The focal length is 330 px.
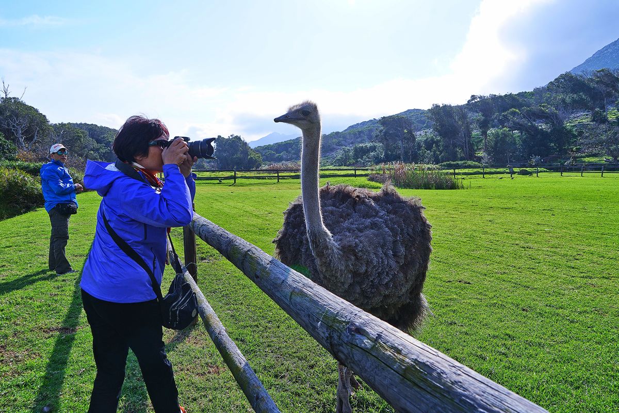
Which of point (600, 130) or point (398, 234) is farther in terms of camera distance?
point (600, 130)

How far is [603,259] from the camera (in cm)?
564

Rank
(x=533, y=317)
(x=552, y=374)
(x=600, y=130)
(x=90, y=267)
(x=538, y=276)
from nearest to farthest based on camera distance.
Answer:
(x=90, y=267)
(x=552, y=374)
(x=533, y=317)
(x=538, y=276)
(x=600, y=130)

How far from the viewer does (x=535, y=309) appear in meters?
4.09

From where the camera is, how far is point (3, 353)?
3127mm

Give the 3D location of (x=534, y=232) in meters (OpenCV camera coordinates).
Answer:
(5.20, 0.59, 7.68)

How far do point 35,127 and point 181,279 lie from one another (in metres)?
48.3

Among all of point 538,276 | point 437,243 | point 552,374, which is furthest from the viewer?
point 437,243

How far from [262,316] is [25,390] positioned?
2231 millimetres

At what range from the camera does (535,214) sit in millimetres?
9625

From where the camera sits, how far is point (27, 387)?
8.83 feet

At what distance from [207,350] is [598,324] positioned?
425 centimetres

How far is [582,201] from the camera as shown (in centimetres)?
1153

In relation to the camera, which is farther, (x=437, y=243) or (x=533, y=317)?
(x=437, y=243)

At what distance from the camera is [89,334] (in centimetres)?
356

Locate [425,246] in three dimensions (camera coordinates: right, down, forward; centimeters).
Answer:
(129, 44, 367)

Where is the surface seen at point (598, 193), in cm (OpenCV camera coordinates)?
(1127, -49, 1293)

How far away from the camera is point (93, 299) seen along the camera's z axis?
1.74 m

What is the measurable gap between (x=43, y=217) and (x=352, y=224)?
34.0 ft

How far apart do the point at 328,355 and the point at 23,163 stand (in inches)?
706

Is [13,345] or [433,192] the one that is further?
[433,192]

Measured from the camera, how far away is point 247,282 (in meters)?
5.12

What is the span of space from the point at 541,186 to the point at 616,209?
25.8ft
